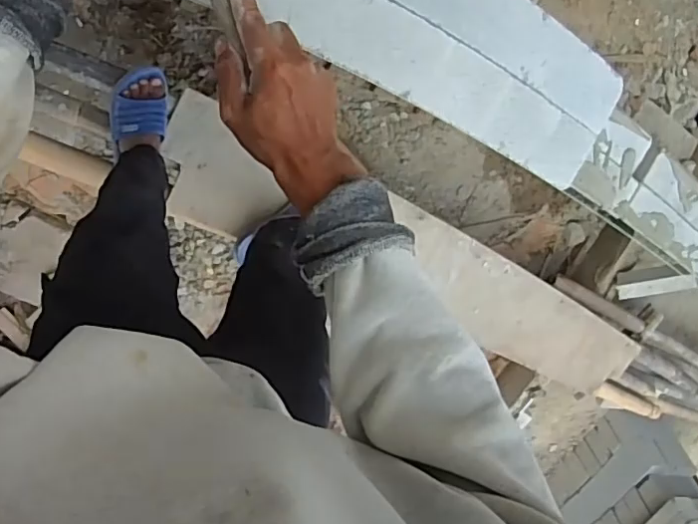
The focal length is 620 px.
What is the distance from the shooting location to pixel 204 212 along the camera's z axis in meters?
1.309

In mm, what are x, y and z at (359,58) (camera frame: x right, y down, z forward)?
(16, -180, 532)

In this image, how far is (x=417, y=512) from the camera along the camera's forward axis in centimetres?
33.6

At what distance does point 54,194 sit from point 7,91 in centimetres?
134.3

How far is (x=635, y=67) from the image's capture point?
1739 millimetres

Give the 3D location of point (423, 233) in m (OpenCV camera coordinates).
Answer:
(0.197, -0.071, 1.586)

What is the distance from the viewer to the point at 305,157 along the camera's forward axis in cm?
43.9

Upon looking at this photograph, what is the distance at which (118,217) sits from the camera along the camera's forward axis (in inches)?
25.41

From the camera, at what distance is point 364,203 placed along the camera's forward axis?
43.2 centimetres

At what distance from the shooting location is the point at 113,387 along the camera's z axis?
0.331m

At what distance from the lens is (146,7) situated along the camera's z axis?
1359 mm

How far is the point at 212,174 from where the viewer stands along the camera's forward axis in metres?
1.277

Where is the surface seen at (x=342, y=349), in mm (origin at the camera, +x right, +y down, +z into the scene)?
(-4, 61, 433)
